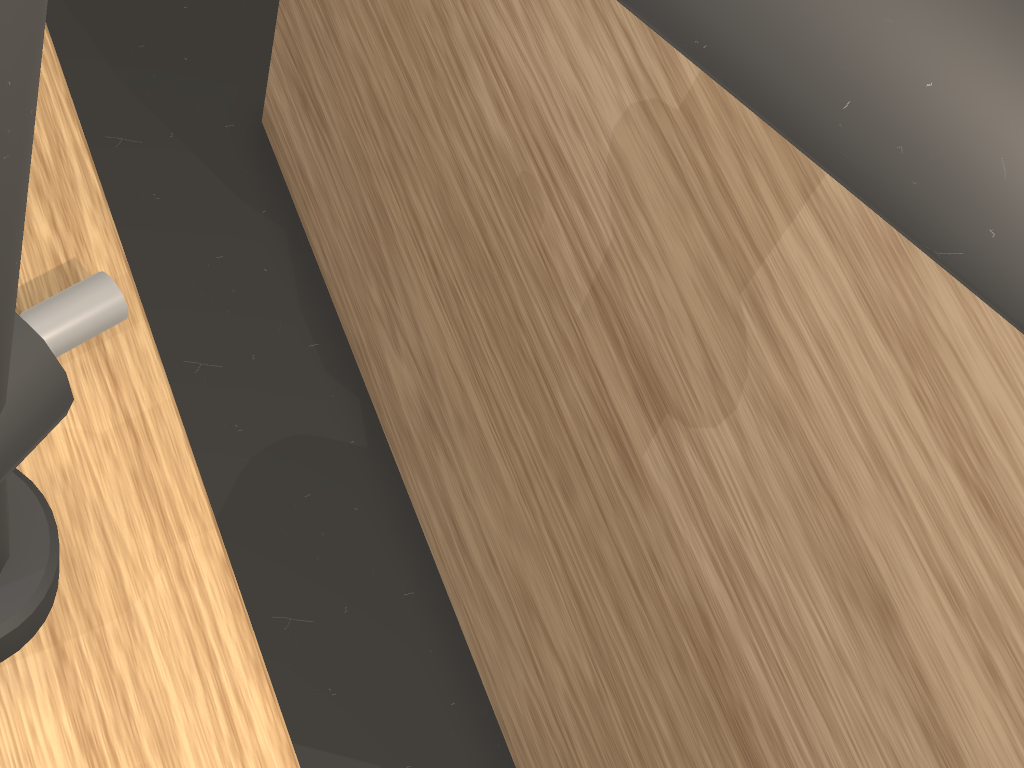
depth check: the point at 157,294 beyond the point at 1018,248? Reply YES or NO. YES
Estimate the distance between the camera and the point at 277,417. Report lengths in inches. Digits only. 64.3
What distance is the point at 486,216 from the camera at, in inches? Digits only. 51.2
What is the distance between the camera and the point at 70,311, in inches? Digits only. 35.1
